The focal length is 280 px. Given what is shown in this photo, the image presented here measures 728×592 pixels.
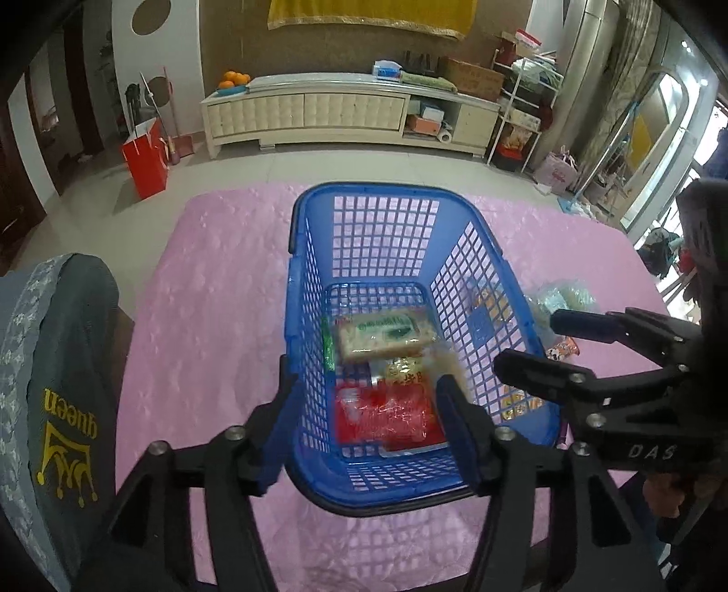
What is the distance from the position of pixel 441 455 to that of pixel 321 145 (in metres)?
1.609

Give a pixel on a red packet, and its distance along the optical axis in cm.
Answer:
(386, 415), 24.7 cm

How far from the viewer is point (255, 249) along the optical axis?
1.169 ft

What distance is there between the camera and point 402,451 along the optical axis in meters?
0.232

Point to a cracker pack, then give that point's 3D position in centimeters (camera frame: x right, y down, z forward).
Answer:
[384, 337], at (1.5, 3.2, 28.4)

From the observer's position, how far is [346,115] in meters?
1.251

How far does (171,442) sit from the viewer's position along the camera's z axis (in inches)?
8.11

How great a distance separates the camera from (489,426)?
79 millimetres

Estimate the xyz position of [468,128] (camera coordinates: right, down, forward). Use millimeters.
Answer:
(604, -1076, 1366)

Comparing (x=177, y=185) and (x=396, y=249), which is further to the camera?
(x=177, y=185)

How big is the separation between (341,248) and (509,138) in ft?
5.628

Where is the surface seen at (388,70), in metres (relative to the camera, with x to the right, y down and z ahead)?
(0.104, -1.257, 1.095)

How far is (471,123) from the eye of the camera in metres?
1.334

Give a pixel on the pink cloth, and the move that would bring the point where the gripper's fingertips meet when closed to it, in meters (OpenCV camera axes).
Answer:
(209, 291), offset (-0.201, -0.054, 0.181)

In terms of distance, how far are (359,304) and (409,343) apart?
0.079 metres

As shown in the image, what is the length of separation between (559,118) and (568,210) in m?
0.641

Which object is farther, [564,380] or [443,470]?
[443,470]

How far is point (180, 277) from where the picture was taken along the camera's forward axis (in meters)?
0.317

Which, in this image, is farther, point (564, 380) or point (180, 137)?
point (180, 137)

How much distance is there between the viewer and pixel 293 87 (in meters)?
1.050
